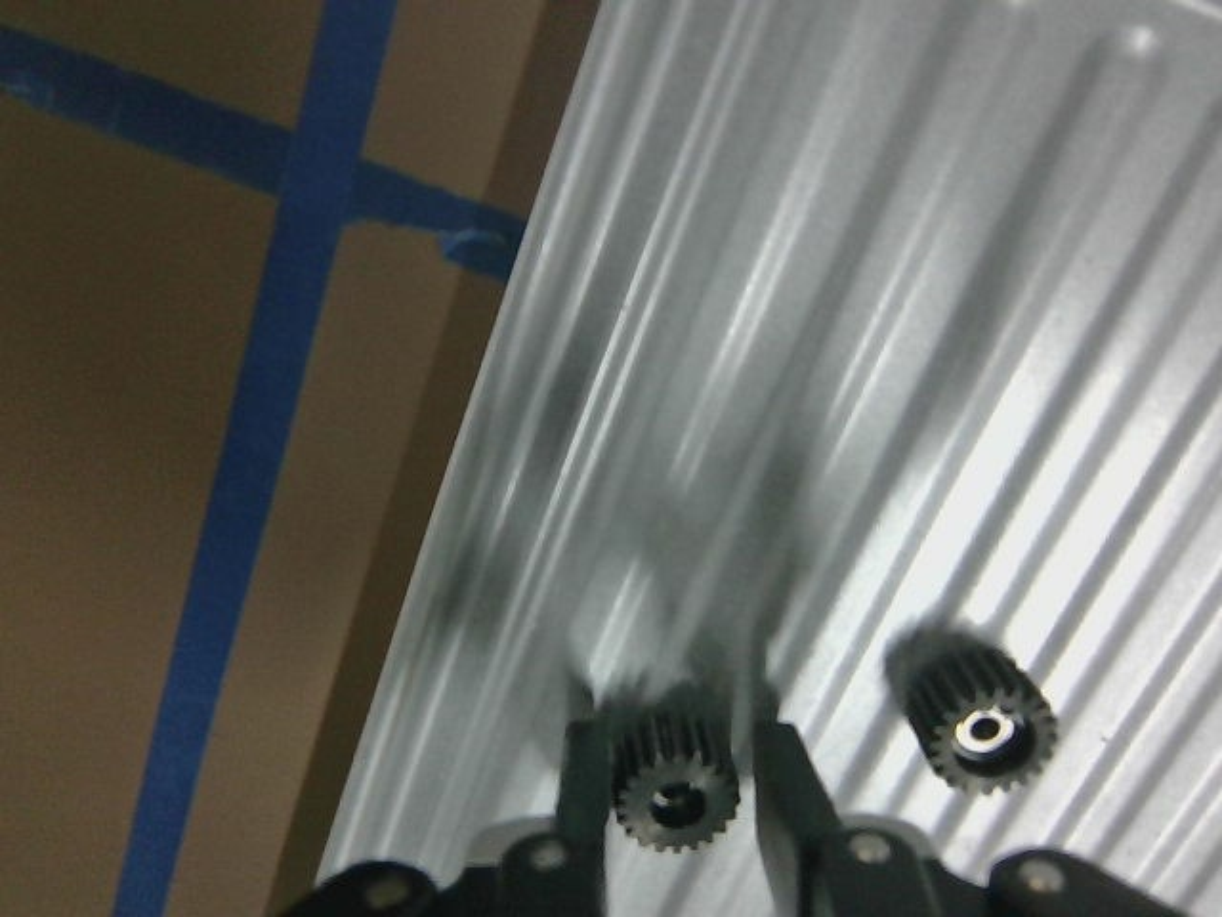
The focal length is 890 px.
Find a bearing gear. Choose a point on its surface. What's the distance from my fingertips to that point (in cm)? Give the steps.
Where the fingertips would meet: pixel (680, 778), depth ≈ 16.0 cm
Bearing gear: pixel (676, 782), depth ≈ 14.7 cm
Ahead = object depth - fingertip depth = 14.7 - 16.0 = -1.3 cm
Right of the fingertips ≈ -0.2 cm
Down from the fingertips ≈ -0.4 cm
Straight-line distance = √(ahead² + right² + down²) = √((-1.3)² + (-0.2)² + (-0.4)²) = 1.4 cm
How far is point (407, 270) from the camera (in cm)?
13.6
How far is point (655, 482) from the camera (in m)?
0.14
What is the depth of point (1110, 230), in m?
0.13
